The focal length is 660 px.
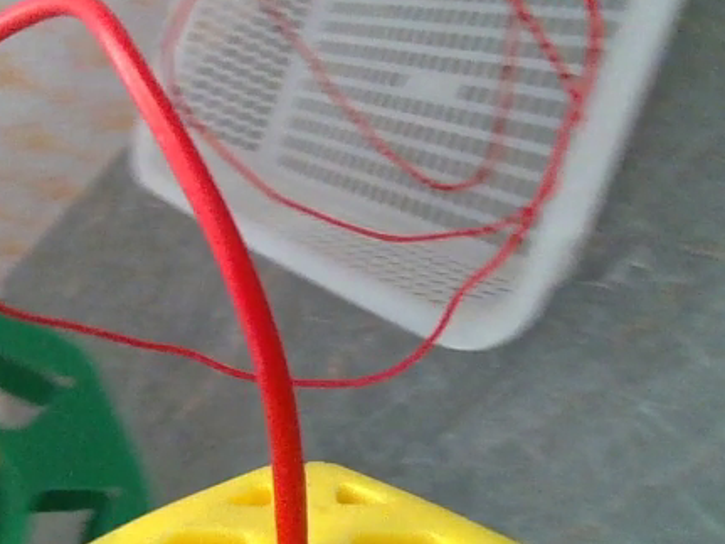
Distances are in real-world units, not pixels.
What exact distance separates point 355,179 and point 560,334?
0.18 metres

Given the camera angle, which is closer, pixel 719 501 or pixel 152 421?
pixel 719 501

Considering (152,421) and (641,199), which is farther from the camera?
(152,421)

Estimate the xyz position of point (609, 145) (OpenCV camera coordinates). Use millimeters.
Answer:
(93, -48, 254)

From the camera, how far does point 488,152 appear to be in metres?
0.40

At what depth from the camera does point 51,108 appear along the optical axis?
63.3cm

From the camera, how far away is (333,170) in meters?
0.48

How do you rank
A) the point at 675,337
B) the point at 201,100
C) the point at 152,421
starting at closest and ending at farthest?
the point at 675,337 < the point at 201,100 < the point at 152,421

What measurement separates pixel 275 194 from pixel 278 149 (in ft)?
0.15

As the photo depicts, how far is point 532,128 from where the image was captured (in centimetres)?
38.8

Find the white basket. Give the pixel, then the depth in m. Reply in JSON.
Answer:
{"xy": [604, 137], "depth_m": 0.256}

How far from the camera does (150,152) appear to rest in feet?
1.56

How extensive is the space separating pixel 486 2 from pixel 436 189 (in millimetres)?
123

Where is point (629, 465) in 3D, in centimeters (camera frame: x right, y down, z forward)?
(13.0, 9.4, 33.4)

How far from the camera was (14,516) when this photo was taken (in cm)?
34.8

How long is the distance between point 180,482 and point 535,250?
40.8 centimetres

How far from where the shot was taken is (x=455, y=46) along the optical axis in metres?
0.43

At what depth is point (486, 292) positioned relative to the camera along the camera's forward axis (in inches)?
12.91
